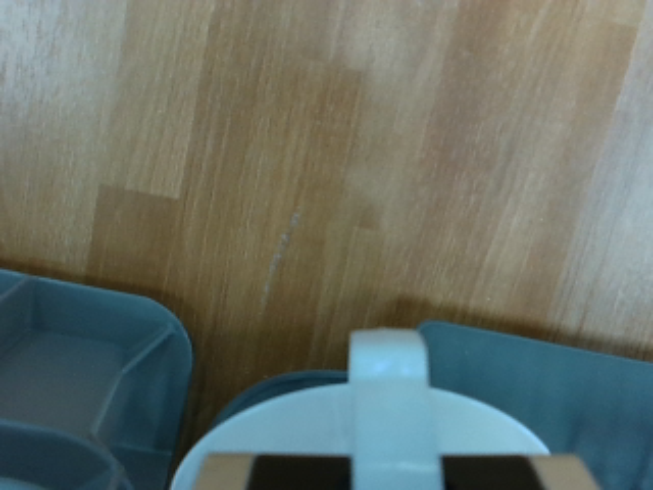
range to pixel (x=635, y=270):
25 centimeters
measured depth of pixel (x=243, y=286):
23 centimeters
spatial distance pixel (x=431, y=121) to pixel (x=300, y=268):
7 centimeters
